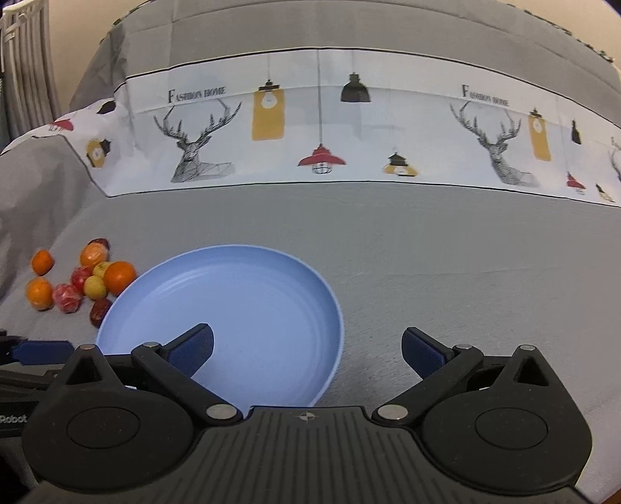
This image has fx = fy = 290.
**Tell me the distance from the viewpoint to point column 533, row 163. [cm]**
Roughly 47.8 cm.

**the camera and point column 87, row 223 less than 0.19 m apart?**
No.

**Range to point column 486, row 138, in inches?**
About 19.1 in.

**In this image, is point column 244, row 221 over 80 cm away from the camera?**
No.

